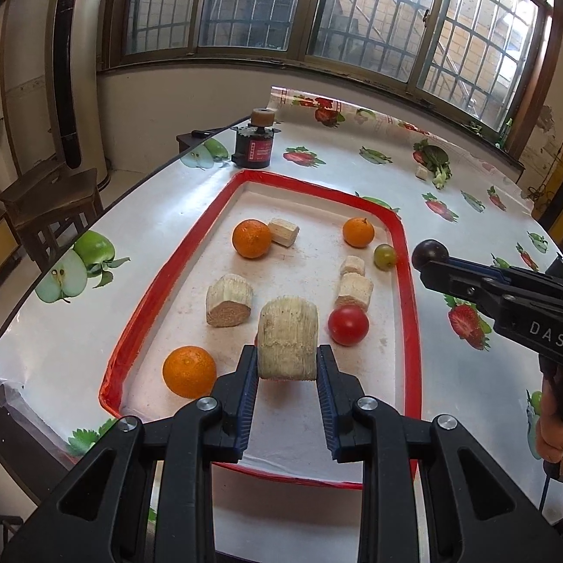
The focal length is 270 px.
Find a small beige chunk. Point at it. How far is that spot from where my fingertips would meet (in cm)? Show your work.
Where the fingertips would meet: pixel (285, 353), depth ≈ 13.1 cm
Small beige chunk: pixel (230, 296), depth ≈ 18.0 cm
Forward = object depth - fingertip depth = 18.0 - 13.1 = 4.9 cm
Right of the fingertips ≈ -3.7 cm
Down from the fingertips ≈ -2.7 cm
Total distance = sqrt(forward^2 + right^2 + down^2) = sqrt(4.9^2 + (-3.7)^2 + (-2.7)^2) = 6.7 cm
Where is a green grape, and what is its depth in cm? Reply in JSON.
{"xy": [384, 253], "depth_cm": 26.4}
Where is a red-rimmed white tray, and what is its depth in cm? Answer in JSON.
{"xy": [286, 448], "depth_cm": 15.1}
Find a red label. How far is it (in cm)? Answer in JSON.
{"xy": [259, 149], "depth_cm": 35.6}
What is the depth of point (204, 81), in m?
1.130
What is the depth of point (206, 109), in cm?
125.9
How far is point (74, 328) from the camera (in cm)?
16.7
